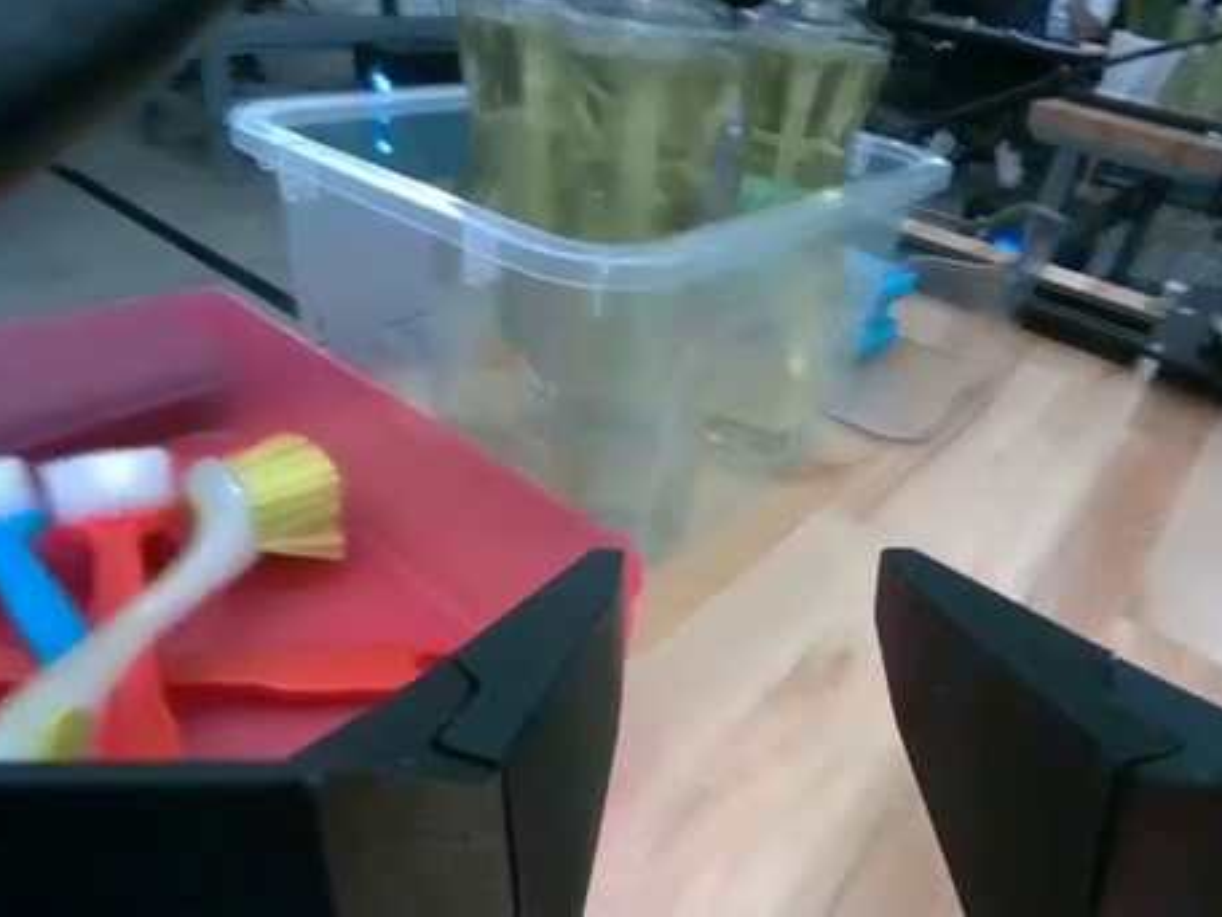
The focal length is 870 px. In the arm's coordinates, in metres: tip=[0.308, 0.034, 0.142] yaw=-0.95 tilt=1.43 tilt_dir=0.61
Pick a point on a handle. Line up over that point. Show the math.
Handle: pixel (140, 738)
Going straight down, the gripper lands: below the image
Offset right in the image ≈ -0.141 m
Offset up in the image ≈ 0.078 m
Image right, in the arm's axes = (cos(yaw), sin(yaw)) = (cos(-0.95), sin(-0.95)) = (0.582, -0.813)
Image up, in the arm's axes = (-sin(yaw), cos(yaw)) = (0.813, 0.582)
Move = offset right × image right + offset up × image up = -0.141 × (0.582, -0.813) + 0.078 × (0.813, 0.582) = (-0.019, 0.160) m
Goal = tip + move = (0.308, 0.034) + (-0.019, 0.160) = (0.289, 0.194) m
Distance to move = √((-0.019)² + 0.160²) = 0.161 m
Already lined up (within 0.02 m)? 0.161 ≥ 0.02, so no
